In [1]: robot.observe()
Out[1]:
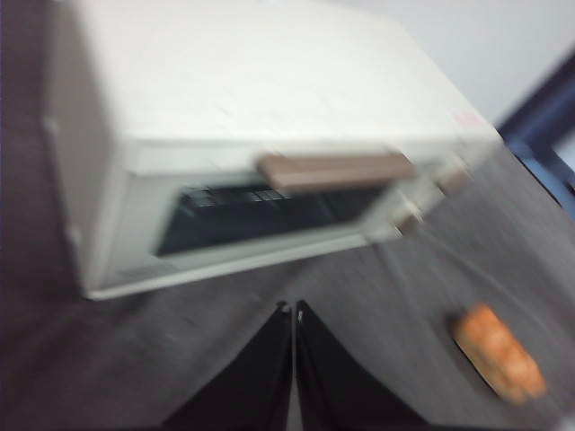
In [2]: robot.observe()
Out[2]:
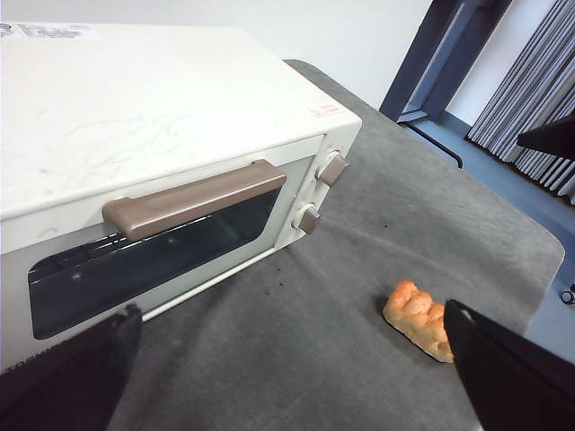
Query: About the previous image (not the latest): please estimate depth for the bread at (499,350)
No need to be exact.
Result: The bread at (499,350) sits about 46 cm away.
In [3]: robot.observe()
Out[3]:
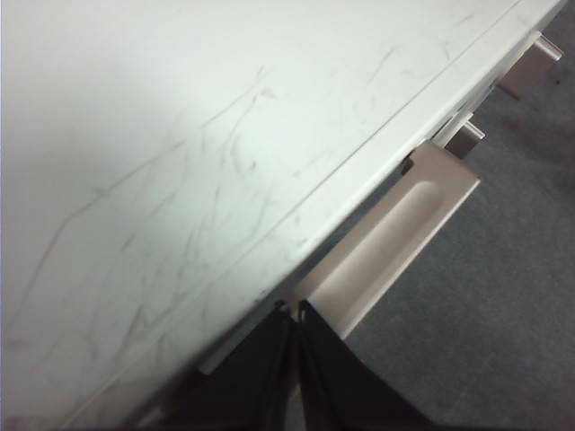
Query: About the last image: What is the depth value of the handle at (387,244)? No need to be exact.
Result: Around 14 cm.
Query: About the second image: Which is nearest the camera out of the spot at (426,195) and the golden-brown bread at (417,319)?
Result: The golden-brown bread at (417,319) is nearer.
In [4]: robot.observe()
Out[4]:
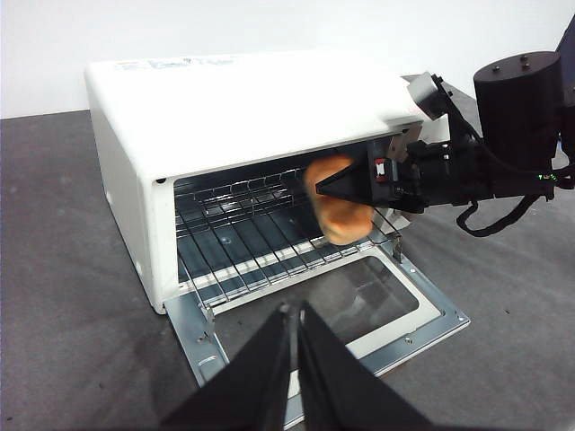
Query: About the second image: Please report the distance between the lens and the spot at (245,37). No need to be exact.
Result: Depth: 47 cm.
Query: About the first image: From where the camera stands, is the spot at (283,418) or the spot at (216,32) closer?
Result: The spot at (283,418), I think.
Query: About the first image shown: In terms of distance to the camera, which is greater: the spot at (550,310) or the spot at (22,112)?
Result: The spot at (550,310), I'd say.
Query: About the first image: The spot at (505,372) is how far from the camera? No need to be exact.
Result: Roughly 45 cm from the viewpoint.
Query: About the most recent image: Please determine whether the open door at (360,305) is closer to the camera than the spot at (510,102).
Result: no
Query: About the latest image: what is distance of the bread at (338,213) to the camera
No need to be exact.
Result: Close to 46 cm.
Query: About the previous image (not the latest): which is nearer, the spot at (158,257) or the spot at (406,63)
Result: The spot at (158,257) sits closer.
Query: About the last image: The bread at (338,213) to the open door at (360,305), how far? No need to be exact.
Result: The distance is about 12 cm.
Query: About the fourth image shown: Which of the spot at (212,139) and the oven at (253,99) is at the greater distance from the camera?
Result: The oven at (253,99) is the more distant one.
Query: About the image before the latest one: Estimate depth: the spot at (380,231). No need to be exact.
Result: 14 cm from the camera.
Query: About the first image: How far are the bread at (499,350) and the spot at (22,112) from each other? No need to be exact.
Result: I'd say 57 cm.
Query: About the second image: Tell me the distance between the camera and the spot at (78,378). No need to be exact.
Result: The camera is 9 cm from the spot at (78,378).
